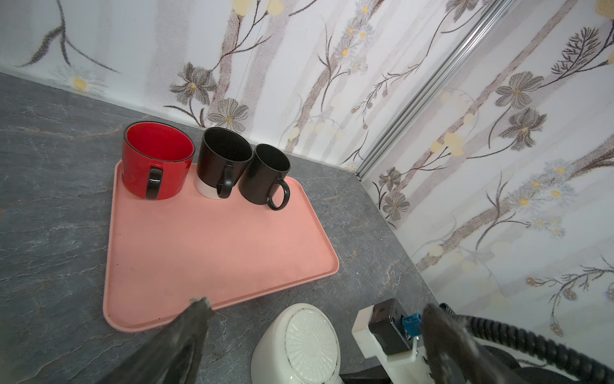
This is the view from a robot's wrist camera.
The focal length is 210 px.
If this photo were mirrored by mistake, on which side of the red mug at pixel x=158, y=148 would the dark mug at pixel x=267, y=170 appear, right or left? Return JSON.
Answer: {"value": "left"}
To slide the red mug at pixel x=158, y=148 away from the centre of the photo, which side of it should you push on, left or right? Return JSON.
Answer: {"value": "right"}
